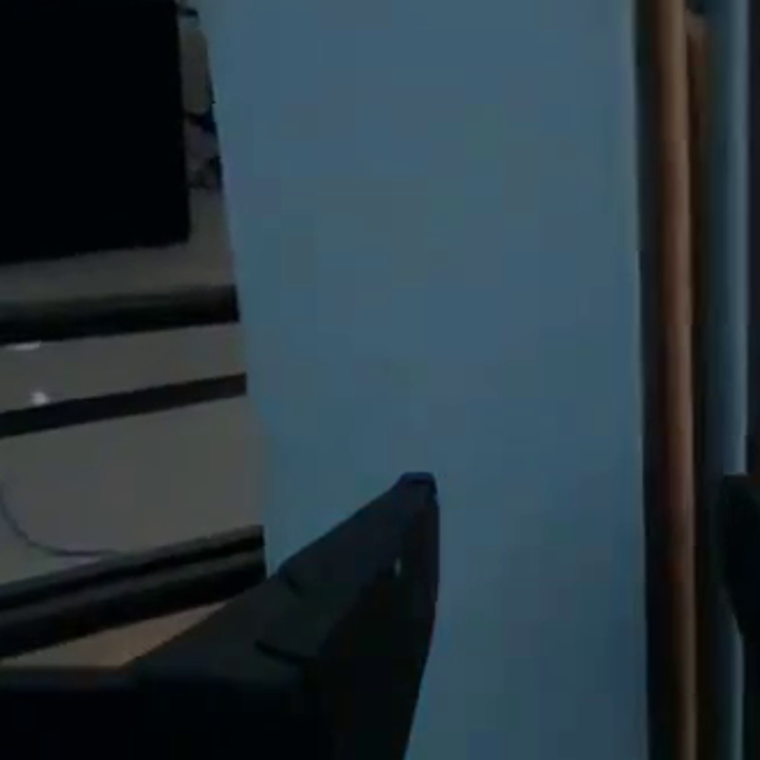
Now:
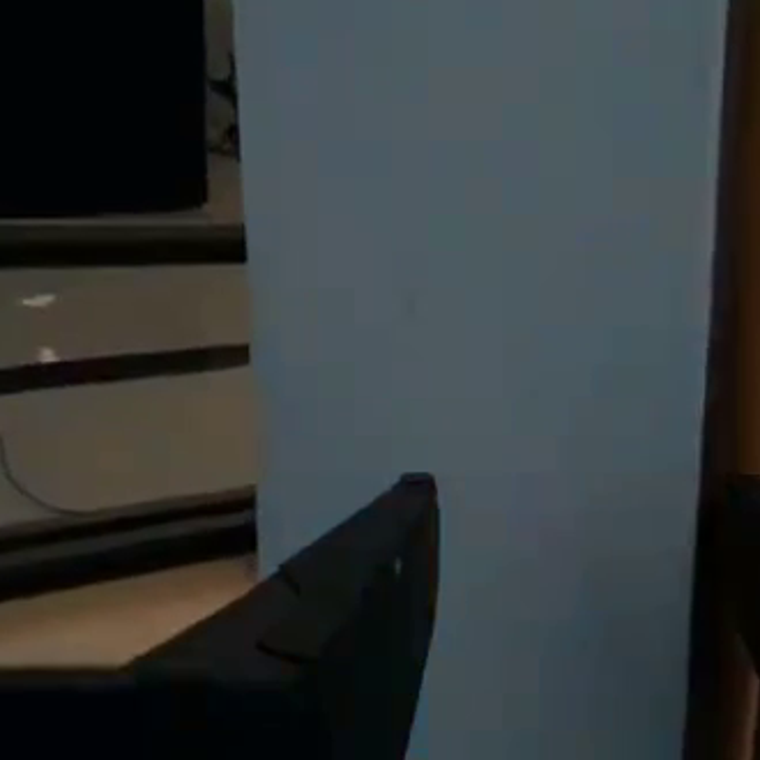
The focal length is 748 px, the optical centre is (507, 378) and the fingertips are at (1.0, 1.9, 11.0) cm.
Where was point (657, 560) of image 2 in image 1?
[613, 569]
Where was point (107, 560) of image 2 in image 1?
[118, 608]
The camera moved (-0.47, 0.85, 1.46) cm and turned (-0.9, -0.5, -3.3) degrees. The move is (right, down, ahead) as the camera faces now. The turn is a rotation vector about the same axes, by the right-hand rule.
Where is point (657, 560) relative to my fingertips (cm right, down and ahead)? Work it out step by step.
Match in image 1: (613, 569)
Lens distortion: small
Corrected for the turn = (613, 569) rotated by (0.9, 0.5, 3.3) degrees = (608, 563)
Disparity in x = 608 - 657 = -49 px
Pixels from centre = 608 - 507 = 101 px
Depth = (focal length * move right - pixels from centre * move ahead) / disparity = (748 * (-0.47) - 101 * 1.46) / (-49) = (-351.56 - 147.46) / (-49) = -499.02 / (-49) = 10.2 cm
Right of the camera = (x - centre x) * depth / focal length = (657 - 507) * 10.2 / 748 = 2.0 cm
Down from the camera = (y - centre y) * depth / focal length = (560 - 378) * 10.2 / 748 = 2.5 cm
Offset = (right, down, depth) - fingertips = (2.0, 2.5, 10.2) - (1.0, 1.9, 11.0) = (1.0, 0.6, -0.8) cm
Between the fingers? yes
